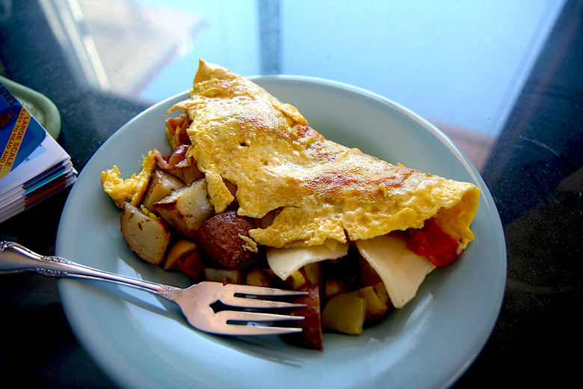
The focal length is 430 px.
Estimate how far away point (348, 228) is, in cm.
22.7
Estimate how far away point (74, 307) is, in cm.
20.7
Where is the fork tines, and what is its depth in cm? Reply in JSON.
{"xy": [252, 307], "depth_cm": 21.8}
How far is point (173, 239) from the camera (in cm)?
26.0
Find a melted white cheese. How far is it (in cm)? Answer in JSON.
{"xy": [303, 256], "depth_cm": 22.6}
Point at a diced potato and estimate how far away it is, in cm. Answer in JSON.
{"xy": [145, 234], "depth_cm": 24.8}
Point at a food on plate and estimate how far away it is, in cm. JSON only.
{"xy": [289, 206], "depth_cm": 24.3}
